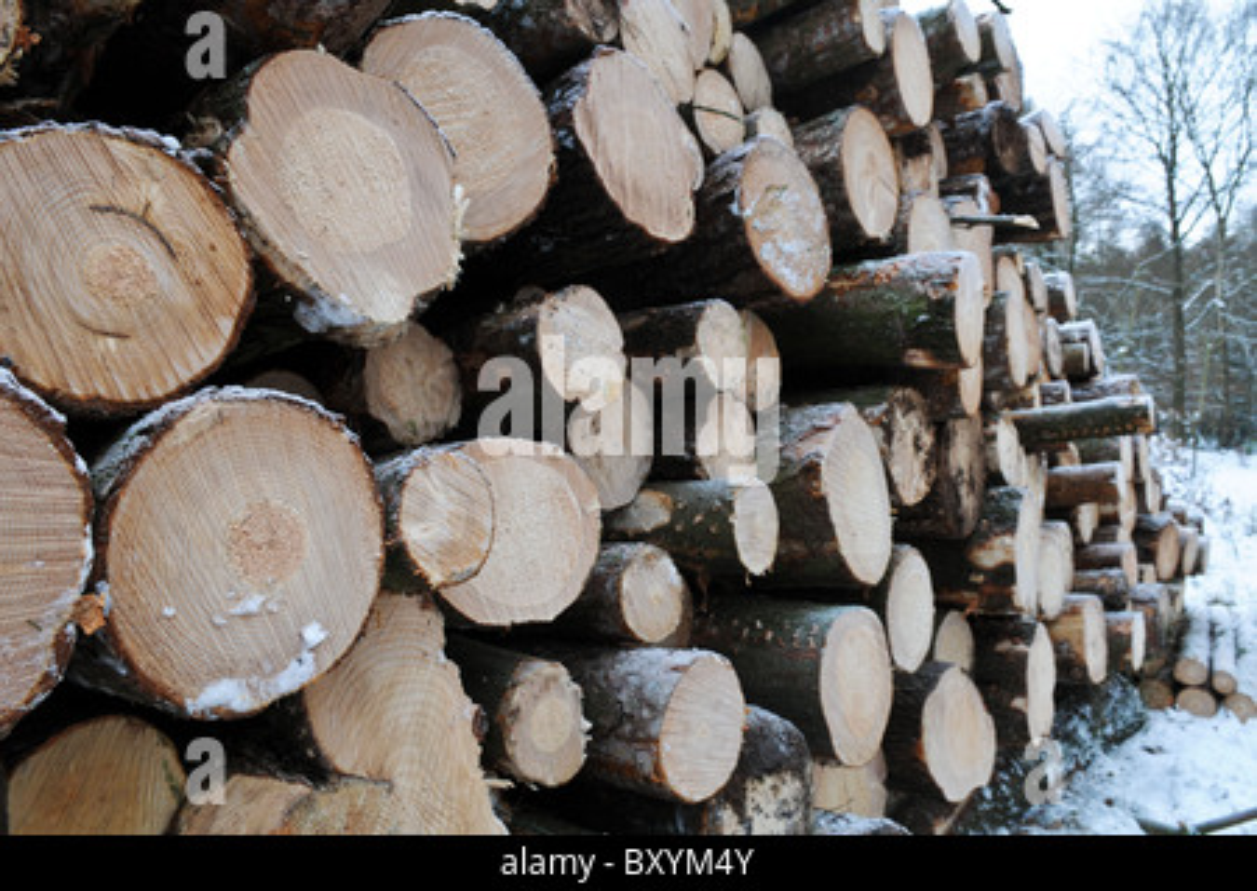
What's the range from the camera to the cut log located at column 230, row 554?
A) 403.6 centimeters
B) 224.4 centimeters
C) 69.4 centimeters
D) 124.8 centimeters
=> D
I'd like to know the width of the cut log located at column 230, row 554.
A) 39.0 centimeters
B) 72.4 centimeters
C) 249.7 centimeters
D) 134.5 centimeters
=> A
